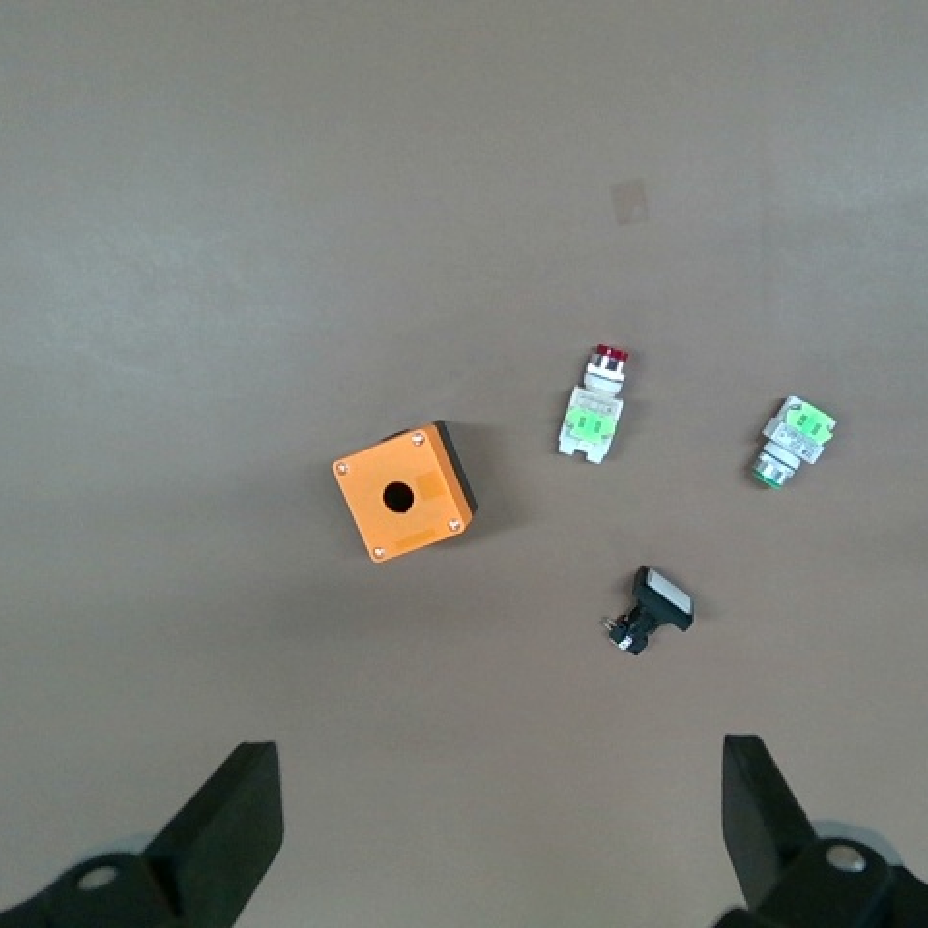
1. In the wrist camera image, what side-to-side and up-down translation aligns the tool tip with the orange box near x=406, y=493? Roughly is fine.
9 centimetres left, 2 centimetres up
2. Measured only along the gripper's pointing direction, how far away from the fingertips is the orange box? Roughly is fine.
36 centimetres
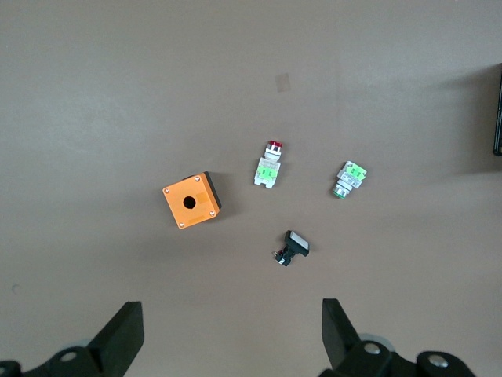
3. In the wrist camera image, what side-to-side and up-down translation aligns the tool tip with the orange box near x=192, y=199? Roughly is fine.
9 centimetres left, 2 centimetres up
4. Measured only along the gripper's pointing direction, how far away from the fingertips is the orange box? Roughly is fine.
36 centimetres
